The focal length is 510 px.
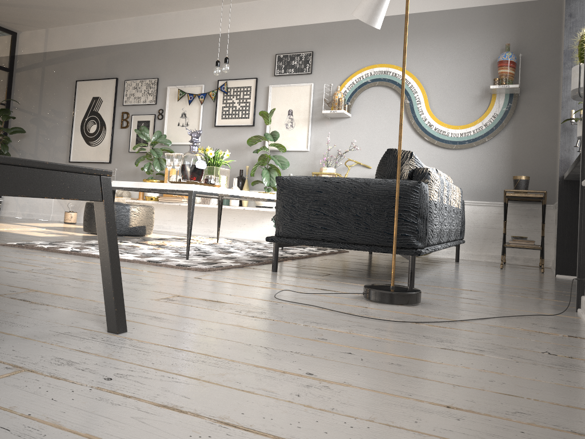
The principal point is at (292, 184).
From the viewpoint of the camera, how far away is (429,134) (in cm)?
533

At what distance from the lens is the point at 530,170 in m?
4.94

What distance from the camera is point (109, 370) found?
1.11m

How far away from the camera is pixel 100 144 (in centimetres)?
730

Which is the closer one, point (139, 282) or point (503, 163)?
point (139, 282)

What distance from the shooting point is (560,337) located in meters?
1.74

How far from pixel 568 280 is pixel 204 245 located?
292 cm

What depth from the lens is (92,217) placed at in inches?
205

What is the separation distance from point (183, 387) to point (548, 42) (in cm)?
511

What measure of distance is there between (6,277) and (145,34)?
5.56 meters

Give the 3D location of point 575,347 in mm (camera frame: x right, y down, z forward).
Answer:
(893, 515, 1597)

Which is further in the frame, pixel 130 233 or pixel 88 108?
pixel 88 108

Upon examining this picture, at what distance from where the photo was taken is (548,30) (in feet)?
16.3

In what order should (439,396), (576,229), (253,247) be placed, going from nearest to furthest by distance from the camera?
1. (439,396)
2. (576,229)
3. (253,247)

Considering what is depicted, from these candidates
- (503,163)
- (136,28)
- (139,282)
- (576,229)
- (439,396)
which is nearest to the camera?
(439,396)

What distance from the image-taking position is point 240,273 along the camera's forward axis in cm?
289

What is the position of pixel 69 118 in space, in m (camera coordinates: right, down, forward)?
(-3.36, -1.00, 7.62)

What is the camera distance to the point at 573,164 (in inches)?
124

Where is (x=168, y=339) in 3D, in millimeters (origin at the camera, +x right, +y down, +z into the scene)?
(-341, 424, 1388)

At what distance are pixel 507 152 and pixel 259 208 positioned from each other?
2707 mm

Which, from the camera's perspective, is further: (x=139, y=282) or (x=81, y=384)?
(x=139, y=282)

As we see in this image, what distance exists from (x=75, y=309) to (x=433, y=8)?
4.96m

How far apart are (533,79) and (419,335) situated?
13.8ft
